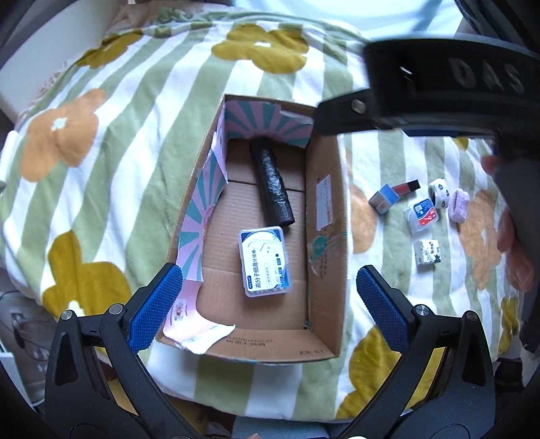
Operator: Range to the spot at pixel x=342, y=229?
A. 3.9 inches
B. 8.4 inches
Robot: B.
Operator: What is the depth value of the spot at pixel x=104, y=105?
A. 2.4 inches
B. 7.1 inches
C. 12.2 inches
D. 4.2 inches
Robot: C.
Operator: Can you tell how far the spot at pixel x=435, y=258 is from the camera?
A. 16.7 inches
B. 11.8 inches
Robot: B.
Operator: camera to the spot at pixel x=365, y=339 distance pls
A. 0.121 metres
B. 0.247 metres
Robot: B.
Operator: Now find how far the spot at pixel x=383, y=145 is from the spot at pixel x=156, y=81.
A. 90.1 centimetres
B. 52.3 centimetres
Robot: B.
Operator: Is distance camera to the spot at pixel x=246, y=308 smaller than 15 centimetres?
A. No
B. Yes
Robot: A.
